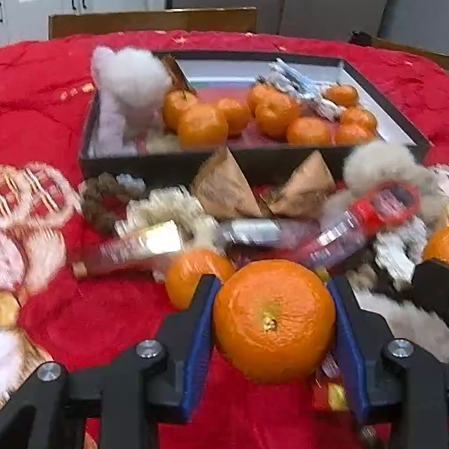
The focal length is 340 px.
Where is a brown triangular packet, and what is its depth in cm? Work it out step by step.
Position in the image: (220, 186)
Opposite edges: (202, 204), (245, 179)
Size in pixels = sqrt((245 - 202)^2 + (204 - 179)^2) = 50 px
True size: about 3.5 cm
Depth = focal length * true size / size in pixels = 340 * 3.5 / 50 = 23.8 cm
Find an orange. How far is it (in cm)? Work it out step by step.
Position in the image: (272, 313)
Opposite edges: (213, 321), (334, 321)
Size in pixels = 334 - 213 = 121 px
True size: about 3.5 cm
Depth = focal length * true size / size in pixels = 340 * 3.5 / 121 = 9.8 cm
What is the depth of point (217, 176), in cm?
23.2
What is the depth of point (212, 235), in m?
0.21
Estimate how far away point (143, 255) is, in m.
0.19
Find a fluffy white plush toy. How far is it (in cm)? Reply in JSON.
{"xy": [132, 80], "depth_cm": 25.2}
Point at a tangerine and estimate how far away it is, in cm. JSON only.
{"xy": [185, 270], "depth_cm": 17.6}
